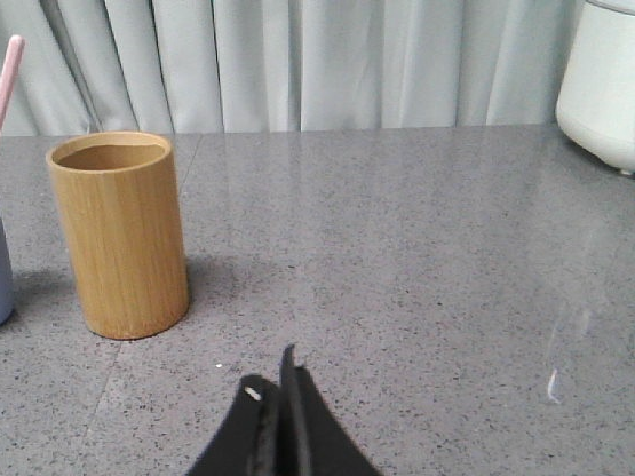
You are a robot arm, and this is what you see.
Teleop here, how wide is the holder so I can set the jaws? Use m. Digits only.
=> 0.079
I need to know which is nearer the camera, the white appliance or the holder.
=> holder
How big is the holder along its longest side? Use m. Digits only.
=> 0.149
